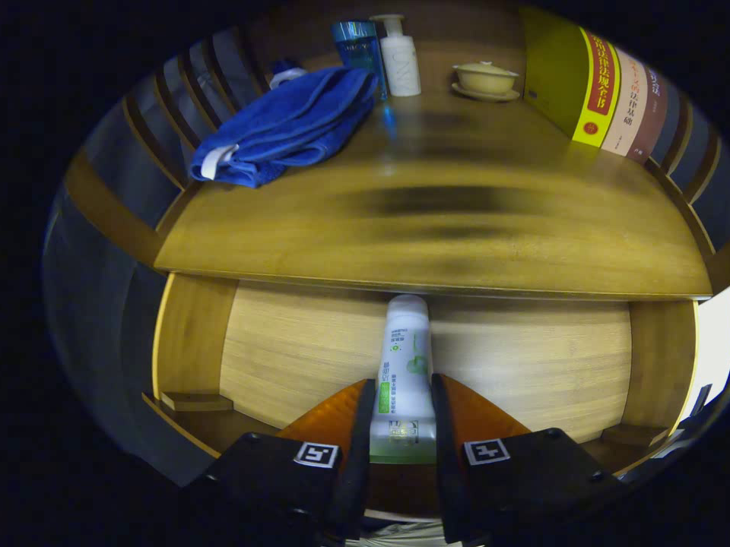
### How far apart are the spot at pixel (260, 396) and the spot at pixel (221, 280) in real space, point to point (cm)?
17.5

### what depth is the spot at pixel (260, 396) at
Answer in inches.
9.6

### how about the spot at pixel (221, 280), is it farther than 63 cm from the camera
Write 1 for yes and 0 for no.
0

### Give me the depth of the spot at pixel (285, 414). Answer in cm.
22.8

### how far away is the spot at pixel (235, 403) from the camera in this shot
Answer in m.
0.252

